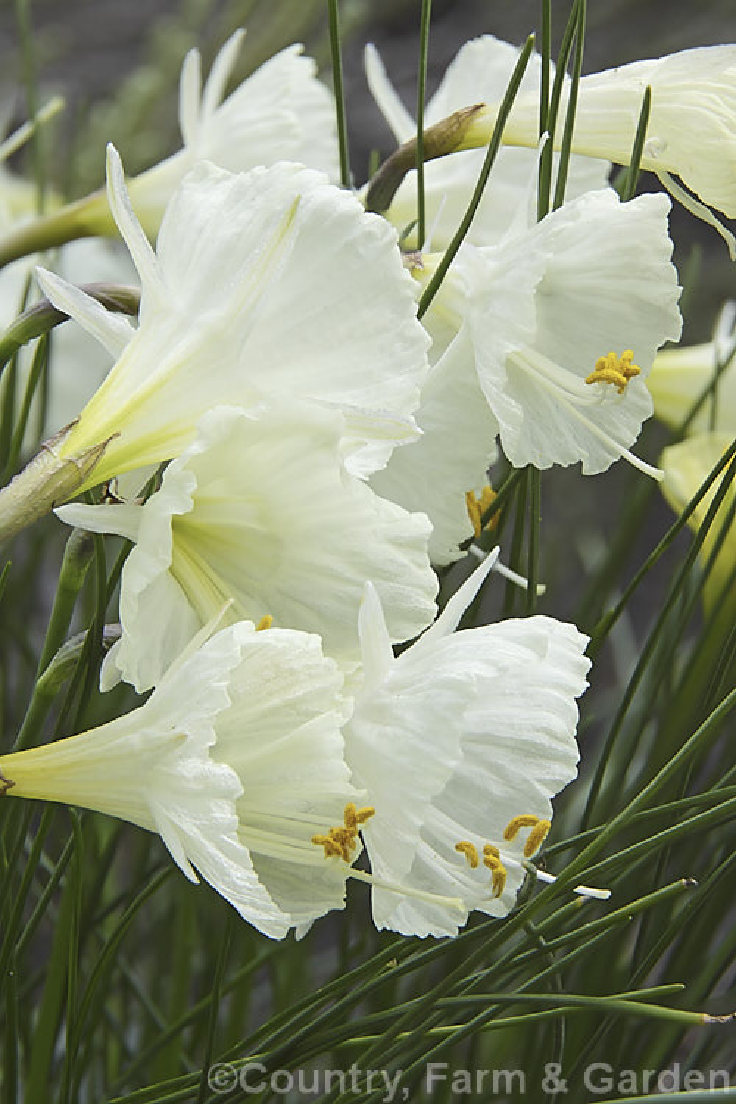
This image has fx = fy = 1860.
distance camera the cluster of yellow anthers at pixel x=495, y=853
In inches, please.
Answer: It's 7.3 in away.
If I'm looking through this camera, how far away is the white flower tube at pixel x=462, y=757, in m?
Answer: 0.181 m.
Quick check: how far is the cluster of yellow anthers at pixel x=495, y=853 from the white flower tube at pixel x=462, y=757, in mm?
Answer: approx 11 mm
